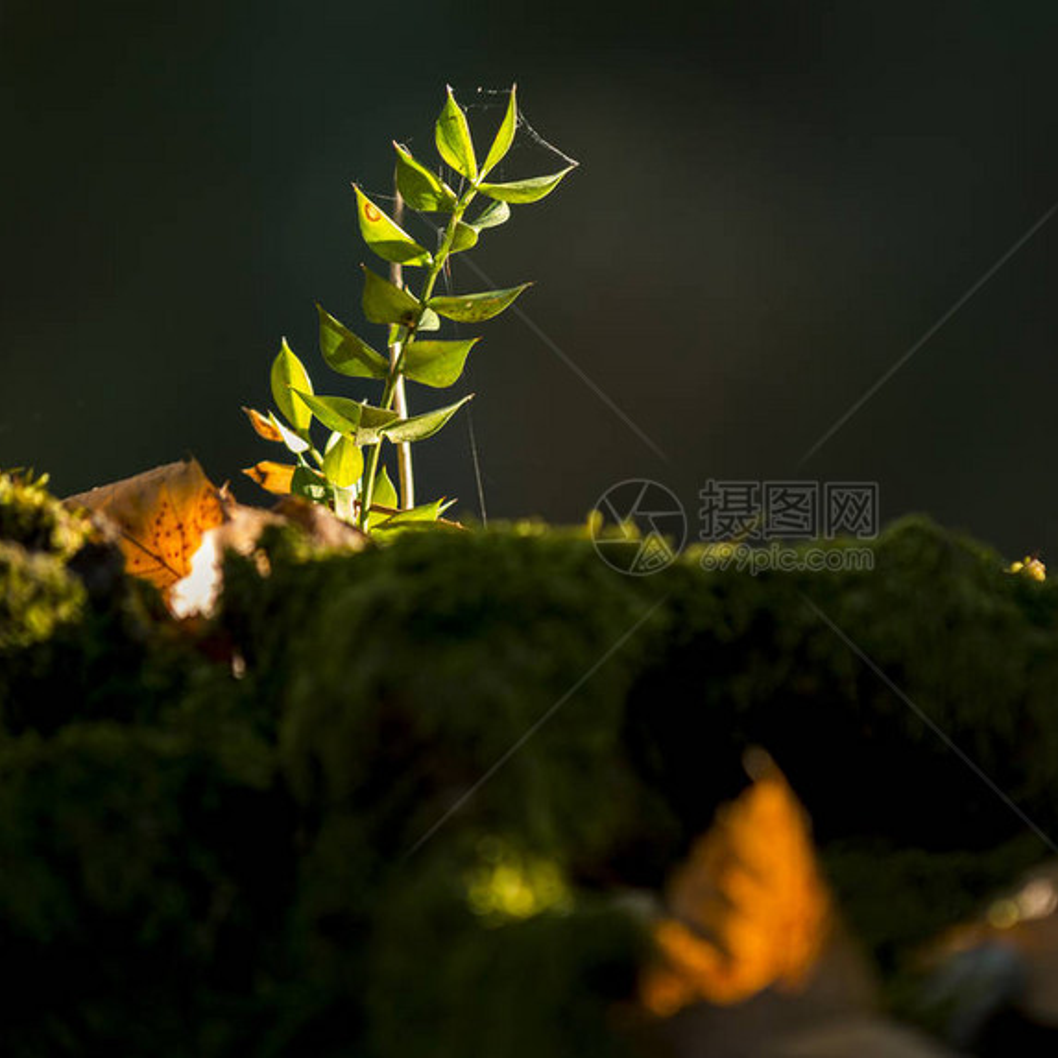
Let me know whether the small twig at (399, 384) is farther from the camera than 40 in. Reply YES or NO.
Answer: NO
does the point at (440, 802) sit closer to the lens than the curled dry leaf at (196, 530) does
Reply YES or NO.
Answer: YES
The plant sprout nearer to the lens than the point at (115, 776)? Reply YES or NO.
Answer: NO
Which object, the point at (355, 903) or the plant stem at (397, 362), has more distance to the camera?
Answer: Of the two, the point at (355, 903) and the plant stem at (397, 362), the farther is the plant stem at (397, 362).
